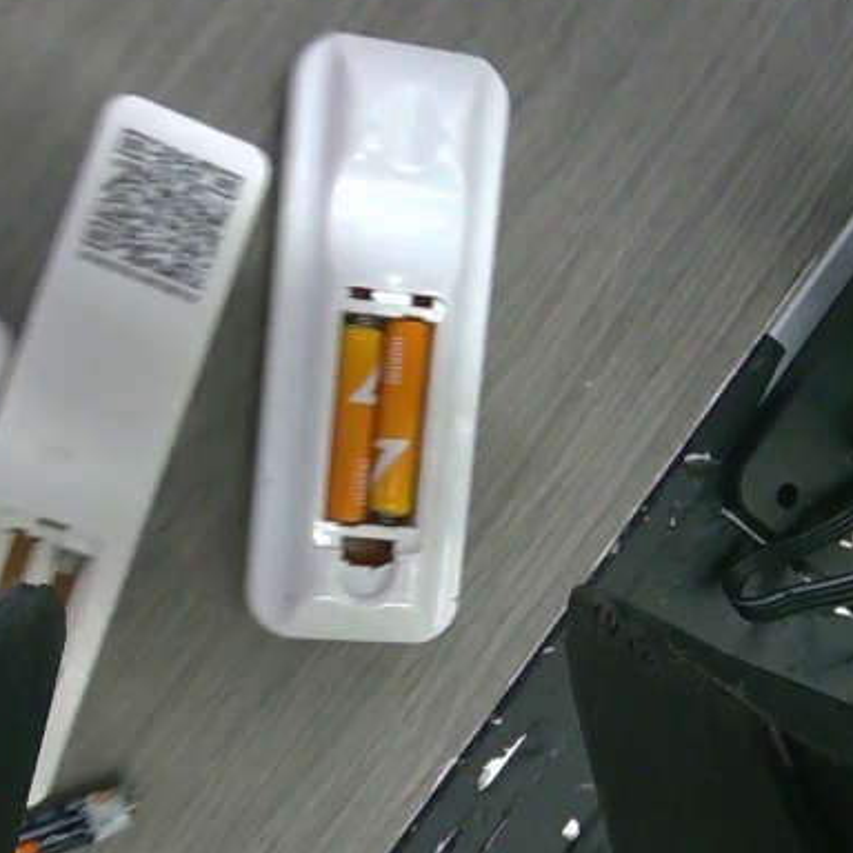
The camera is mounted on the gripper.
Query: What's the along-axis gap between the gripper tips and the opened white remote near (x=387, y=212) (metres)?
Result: roughly 0.084 m
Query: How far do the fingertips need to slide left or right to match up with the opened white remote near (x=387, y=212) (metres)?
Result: 0.016 m right
